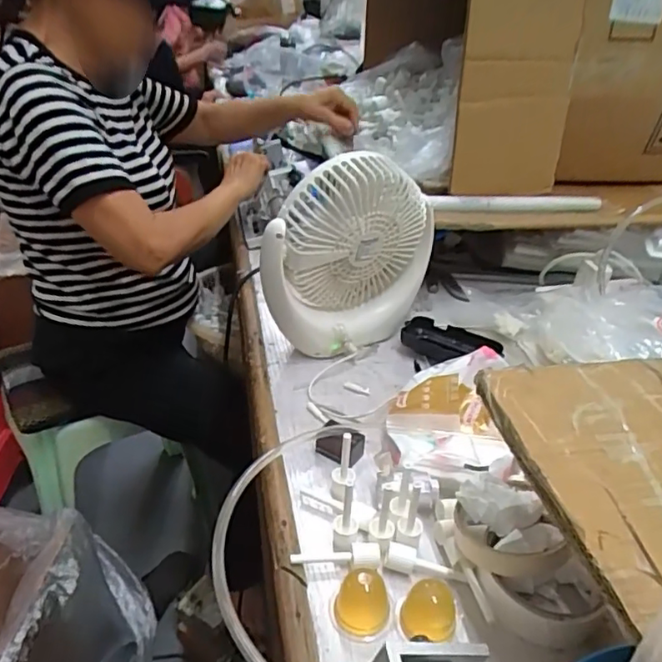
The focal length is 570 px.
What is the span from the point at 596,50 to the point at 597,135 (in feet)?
0.375

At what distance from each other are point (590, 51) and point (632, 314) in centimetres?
34.4

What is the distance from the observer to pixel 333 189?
0.546 meters

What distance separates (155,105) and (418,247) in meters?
0.595

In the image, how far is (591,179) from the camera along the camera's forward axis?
836mm

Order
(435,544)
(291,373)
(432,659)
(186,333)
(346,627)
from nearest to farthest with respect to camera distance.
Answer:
(432,659) → (346,627) → (435,544) → (291,373) → (186,333)

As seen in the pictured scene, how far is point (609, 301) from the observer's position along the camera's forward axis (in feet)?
2.048

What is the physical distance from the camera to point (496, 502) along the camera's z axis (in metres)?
0.417

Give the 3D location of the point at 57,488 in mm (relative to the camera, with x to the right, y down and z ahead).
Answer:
(-489, 283, 1023)

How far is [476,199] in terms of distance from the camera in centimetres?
71.5

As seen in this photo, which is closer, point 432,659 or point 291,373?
point 432,659

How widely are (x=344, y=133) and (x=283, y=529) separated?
0.711 meters

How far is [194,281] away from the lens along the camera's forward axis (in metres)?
1.012

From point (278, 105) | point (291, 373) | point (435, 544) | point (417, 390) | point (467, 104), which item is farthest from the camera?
point (278, 105)

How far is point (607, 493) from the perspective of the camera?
11.89 inches

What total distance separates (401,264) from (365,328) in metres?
0.084

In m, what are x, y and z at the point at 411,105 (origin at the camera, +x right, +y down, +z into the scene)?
(0.127, -0.356, 0.901)

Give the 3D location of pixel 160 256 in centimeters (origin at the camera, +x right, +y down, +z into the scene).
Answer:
(-22.3, -9.7, 74.5)

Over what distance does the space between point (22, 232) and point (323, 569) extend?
2.182 feet

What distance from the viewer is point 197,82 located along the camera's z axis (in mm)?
2679

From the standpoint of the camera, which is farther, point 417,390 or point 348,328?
point 348,328

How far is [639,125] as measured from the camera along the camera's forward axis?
2.588 feet

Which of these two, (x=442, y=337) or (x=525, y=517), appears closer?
(x=525, y=517)
